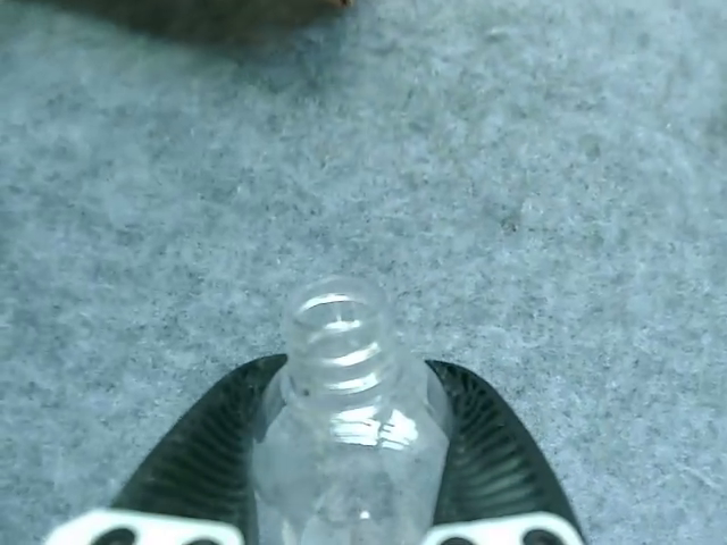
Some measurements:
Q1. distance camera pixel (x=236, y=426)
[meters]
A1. 0.098m.

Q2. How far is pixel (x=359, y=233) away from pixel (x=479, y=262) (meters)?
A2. My estimate is 0.039m.

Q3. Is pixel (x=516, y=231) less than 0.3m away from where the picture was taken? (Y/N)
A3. Y

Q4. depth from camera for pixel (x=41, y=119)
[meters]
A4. 0.146m, roughly.

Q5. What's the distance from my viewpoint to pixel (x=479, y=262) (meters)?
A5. The camera is 0.161m from pixel (x=479, y=262).

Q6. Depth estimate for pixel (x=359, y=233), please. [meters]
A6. About 0.157m.

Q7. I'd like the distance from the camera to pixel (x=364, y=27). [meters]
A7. 0.152m from the camera.

